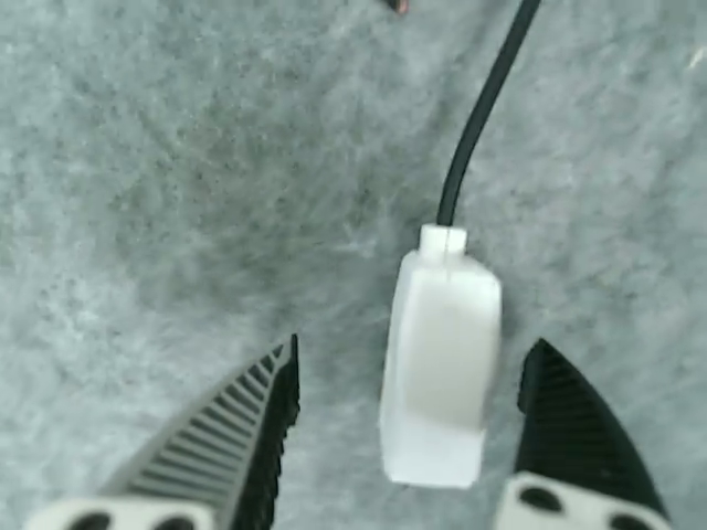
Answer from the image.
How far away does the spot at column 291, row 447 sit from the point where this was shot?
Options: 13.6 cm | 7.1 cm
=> 13.6 cm
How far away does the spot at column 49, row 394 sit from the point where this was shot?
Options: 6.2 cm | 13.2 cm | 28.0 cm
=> 13.2 cm
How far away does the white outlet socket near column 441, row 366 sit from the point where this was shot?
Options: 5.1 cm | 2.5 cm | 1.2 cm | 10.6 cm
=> 10.6 cm
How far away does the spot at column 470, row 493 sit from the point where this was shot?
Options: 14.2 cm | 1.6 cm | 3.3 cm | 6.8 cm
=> 14.2 cm
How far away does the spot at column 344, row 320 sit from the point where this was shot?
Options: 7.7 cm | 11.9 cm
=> 11.9 cm
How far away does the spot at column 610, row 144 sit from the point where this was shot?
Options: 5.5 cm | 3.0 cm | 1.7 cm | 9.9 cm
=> 9.9 cm
